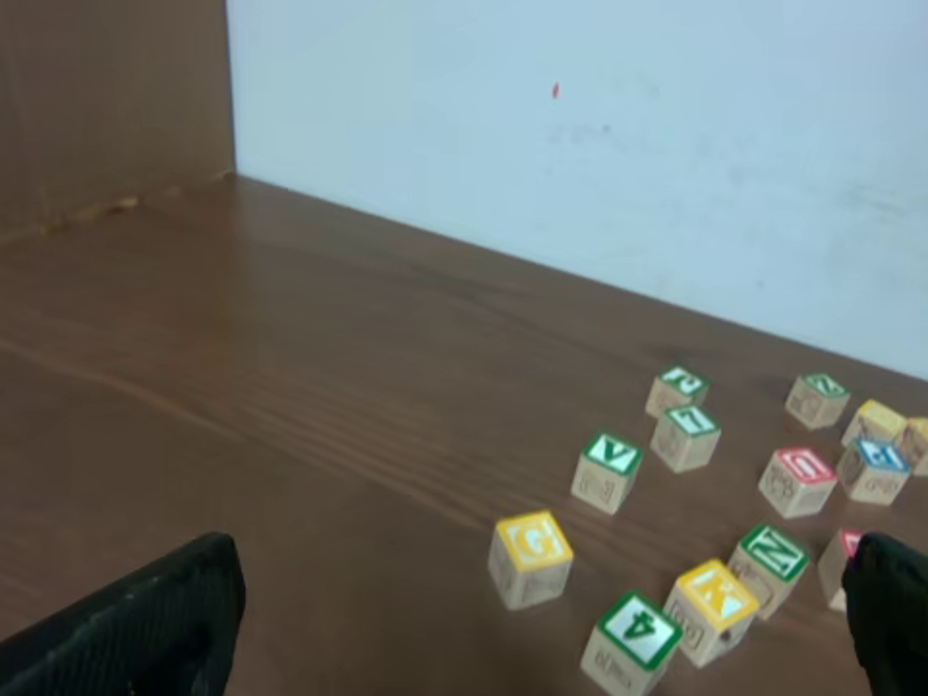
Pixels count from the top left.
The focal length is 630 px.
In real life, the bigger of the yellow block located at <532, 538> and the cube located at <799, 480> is the cube.
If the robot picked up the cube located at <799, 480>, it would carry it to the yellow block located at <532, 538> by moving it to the left in the frame.
